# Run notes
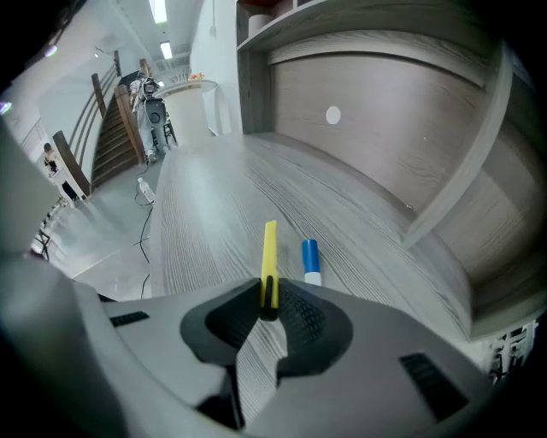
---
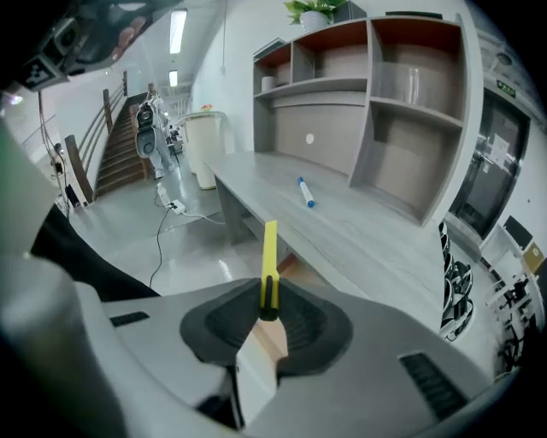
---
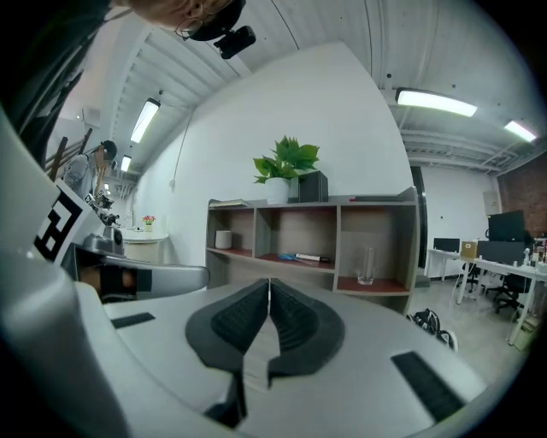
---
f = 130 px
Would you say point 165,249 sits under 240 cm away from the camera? yes
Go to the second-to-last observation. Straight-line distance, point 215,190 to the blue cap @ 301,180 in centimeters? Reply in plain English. Straight line: 116.3 cm.
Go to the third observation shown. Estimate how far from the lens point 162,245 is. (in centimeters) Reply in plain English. About 127.6 cm.
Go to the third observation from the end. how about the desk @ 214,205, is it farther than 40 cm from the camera no
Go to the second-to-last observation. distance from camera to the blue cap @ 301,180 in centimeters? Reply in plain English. The depth is 35.5 cm.
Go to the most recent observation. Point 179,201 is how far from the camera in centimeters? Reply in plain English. It's about 111.1 cm away.
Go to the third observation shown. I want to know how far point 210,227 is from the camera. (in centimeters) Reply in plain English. It's about 64.3 cm away.
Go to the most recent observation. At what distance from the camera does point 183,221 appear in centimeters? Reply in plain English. Around 103.7 cm.
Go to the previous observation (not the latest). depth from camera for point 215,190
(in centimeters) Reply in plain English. About 128.1 cm.
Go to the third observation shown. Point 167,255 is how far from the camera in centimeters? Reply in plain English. That's 117.6 cm.
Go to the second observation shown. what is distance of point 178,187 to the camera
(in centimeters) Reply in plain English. That's 138.7 cm.
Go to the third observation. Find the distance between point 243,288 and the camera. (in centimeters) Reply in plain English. Close to 8.8 cm.
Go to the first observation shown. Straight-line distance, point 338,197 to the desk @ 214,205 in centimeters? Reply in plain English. It's about 21.0 cm.
